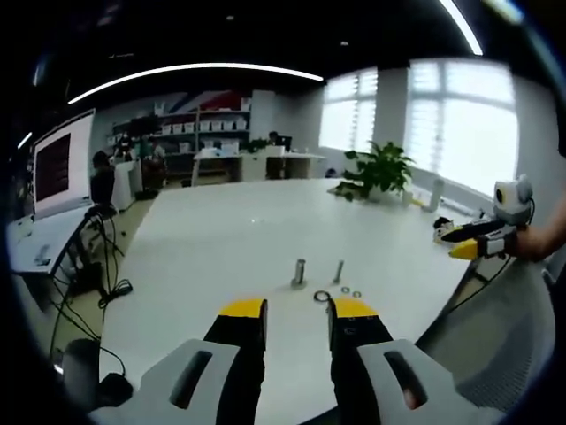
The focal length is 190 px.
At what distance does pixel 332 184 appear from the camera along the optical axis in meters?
1.330

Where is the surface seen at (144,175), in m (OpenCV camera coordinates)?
(-3.360, -0.914, 3.103)

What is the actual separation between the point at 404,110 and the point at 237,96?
459.4cm

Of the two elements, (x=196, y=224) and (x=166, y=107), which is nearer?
(x=196, y=224)

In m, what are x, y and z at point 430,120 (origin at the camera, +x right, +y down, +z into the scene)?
(1.835, -1.300, 1.798)

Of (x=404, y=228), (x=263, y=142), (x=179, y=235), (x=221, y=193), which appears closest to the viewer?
(x=179, y=235)

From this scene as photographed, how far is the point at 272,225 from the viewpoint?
0.652m

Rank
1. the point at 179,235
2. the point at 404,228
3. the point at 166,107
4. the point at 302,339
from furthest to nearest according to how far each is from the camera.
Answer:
1. the point at 166,107
2. the point at 404,228
3. the point at 179,235
4. the point at 302,339

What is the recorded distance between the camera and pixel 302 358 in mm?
232

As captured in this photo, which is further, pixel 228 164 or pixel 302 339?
pixel 228 164

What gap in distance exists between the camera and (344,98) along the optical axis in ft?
11.161

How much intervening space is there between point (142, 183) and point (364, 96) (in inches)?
189.29

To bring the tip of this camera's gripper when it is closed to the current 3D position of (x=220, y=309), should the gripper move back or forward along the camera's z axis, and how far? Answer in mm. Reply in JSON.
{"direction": "forward", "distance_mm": 181}

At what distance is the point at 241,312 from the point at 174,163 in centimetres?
572.2

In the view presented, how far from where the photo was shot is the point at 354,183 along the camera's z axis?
0.992 meters

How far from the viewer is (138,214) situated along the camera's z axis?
2.291 m

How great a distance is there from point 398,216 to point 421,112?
2.191 metres

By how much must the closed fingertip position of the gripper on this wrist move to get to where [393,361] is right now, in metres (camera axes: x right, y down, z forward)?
(0.040, 0.004, -0.077)

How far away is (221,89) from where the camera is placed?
4270 mm

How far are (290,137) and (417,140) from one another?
2639 millimetres

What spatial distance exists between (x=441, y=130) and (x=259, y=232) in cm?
257.9

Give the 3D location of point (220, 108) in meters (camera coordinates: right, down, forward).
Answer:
(-2.165, -3.145, 4.476)

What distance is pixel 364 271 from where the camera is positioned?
0.445 m

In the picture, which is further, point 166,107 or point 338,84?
point 166,107

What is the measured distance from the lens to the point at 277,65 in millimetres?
3529

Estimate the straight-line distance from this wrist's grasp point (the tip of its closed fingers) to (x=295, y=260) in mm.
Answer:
354

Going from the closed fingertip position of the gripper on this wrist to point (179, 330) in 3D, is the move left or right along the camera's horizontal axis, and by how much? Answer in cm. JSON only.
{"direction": "left", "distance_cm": 20.1}
